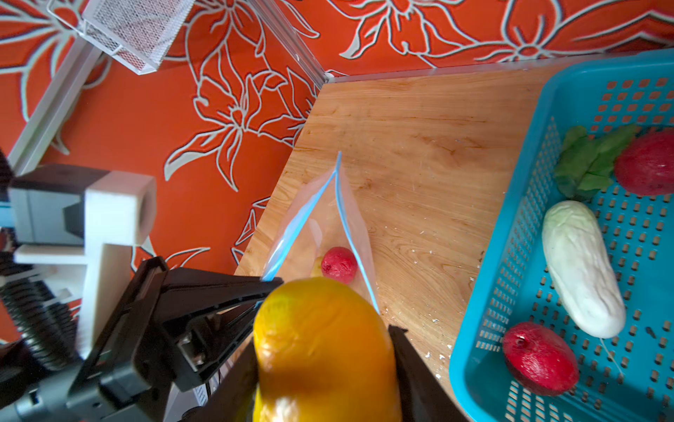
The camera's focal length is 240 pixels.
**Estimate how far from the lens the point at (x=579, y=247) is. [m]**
0.244

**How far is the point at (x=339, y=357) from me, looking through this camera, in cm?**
6.5

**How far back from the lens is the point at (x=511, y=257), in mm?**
257

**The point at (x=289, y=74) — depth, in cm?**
68.3

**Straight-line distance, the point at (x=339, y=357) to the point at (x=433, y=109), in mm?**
493

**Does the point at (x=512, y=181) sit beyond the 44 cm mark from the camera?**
no

